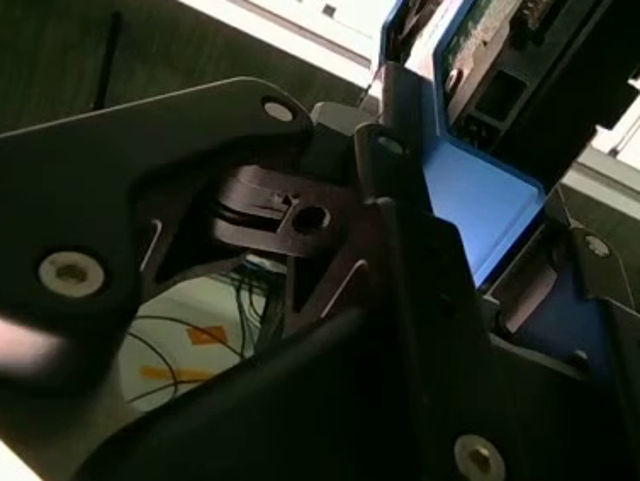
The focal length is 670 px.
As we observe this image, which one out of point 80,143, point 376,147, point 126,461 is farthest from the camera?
point 376,147

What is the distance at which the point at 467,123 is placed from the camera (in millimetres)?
126

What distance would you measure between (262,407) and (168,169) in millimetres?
36

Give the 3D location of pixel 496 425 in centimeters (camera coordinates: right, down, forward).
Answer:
(1.9, 2.0, 7.2)

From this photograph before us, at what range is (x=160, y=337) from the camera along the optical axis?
1606 mm

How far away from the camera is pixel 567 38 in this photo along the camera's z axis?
4.36 inches

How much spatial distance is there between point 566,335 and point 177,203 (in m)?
0.064

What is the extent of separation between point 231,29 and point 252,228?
49.92 inches

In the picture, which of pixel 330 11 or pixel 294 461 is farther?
pixel 330 11

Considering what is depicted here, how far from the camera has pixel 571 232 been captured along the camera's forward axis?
12.2cm

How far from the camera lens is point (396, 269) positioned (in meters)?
0.086

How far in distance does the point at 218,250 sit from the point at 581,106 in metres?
0.069

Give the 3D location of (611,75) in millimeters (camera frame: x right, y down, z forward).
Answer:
(51, -29, 111)

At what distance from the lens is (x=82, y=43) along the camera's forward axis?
1365mm

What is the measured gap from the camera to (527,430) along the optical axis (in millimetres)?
81

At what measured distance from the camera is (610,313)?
0.100 m

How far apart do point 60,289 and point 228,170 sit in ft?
0.126

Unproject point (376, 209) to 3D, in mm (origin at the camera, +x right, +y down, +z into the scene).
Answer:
(8, -4, 96)

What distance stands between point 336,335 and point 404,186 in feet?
0.109

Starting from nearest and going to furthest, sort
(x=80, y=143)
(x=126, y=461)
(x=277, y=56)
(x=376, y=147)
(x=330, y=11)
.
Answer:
1. (x=126, y=461)
2. (x=80, y=143)
3. (x=376, y=147)
4. (x=330, y=11)
5. (x=277, y=56)

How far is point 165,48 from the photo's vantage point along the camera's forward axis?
4.414ft

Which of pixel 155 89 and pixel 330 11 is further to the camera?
pixel 155 89
